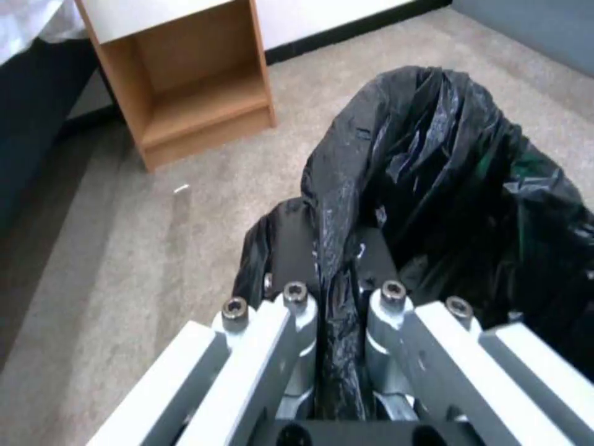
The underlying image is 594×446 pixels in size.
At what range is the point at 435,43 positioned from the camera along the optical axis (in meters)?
1.093

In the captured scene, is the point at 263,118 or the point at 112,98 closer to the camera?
the point at 263,118

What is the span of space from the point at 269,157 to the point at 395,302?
0.770m

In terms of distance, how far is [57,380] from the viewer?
534 mm

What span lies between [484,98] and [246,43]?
106.1cm

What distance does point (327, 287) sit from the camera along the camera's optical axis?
0.099m

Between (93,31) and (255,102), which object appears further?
(255,102)

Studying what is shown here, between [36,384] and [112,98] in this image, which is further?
[112,98]

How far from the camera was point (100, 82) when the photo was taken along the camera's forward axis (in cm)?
113.0

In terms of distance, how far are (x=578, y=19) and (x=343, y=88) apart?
0.617m

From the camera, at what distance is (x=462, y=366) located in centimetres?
6.5

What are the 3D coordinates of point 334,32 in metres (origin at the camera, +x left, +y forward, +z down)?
(-0.159, 1.224, -0.576)

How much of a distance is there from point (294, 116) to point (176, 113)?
1.221 ft

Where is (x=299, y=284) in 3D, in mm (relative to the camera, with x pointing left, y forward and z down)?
(-1, 93, 14)

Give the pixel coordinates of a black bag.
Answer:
(445, 179)

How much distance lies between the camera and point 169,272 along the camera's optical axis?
64.6cm

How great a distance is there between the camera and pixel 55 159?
1.064 meters

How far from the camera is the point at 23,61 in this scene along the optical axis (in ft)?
1.998
